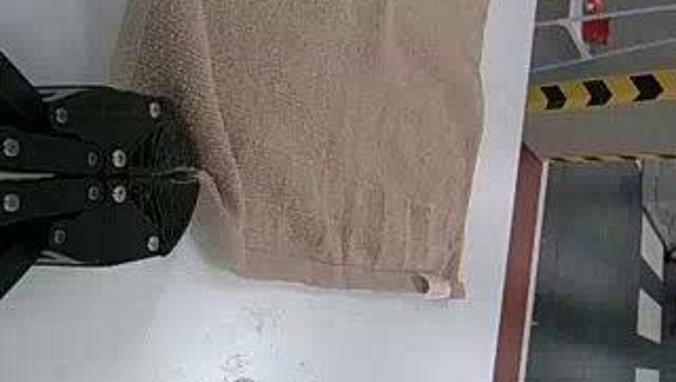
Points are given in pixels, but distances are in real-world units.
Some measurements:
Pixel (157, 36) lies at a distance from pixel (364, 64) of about 14.3 cm.
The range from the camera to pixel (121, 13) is 19.9 cm.
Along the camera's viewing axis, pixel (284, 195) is 25.0 cm out.
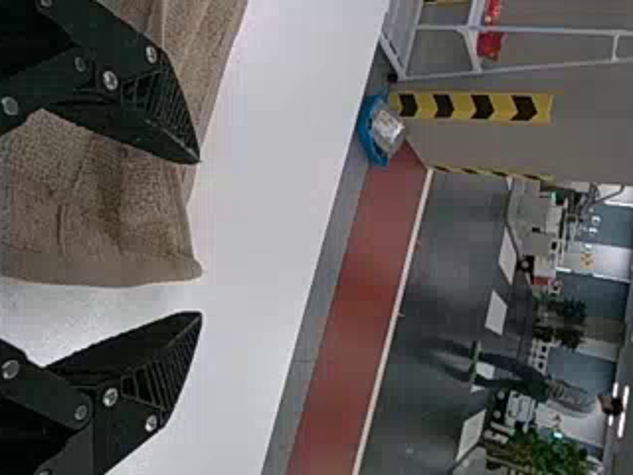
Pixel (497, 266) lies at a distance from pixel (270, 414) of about 625.1 cm.
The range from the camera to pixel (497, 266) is 600.5 cm.
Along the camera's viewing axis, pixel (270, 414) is 35.5 cm out.
